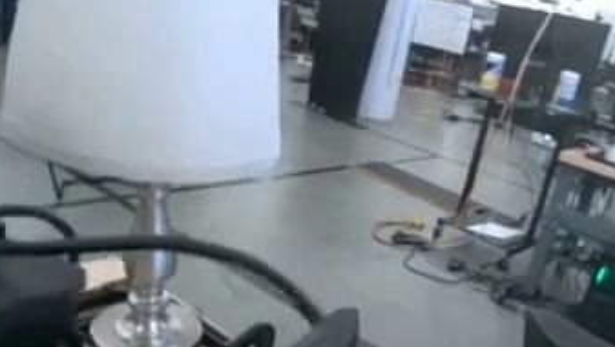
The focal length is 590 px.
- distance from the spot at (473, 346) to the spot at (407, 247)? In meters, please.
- Around 1.007 meters.
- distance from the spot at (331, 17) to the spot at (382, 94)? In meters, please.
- Around 0.867 meters.
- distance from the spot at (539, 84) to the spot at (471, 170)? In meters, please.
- Around 0.747 meters.
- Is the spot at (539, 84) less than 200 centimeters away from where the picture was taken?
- No.
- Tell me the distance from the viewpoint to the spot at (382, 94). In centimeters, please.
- Around 577.5 centimeters.
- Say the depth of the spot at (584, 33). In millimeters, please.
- Around 3142 millimeters.
